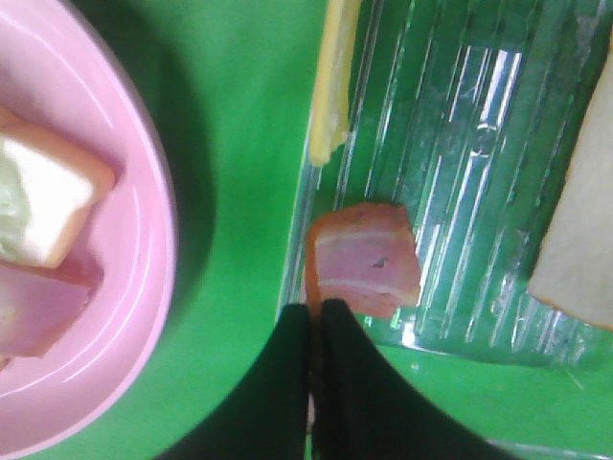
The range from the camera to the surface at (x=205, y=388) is 21.9cm.
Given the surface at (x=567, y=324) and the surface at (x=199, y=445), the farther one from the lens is the surface at (x=567, y=324).
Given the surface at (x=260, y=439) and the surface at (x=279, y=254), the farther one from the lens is the surface at (x=279, y=254).
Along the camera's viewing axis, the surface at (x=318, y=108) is 9.8cm out.
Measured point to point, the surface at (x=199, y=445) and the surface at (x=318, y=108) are 6.5cm apart.
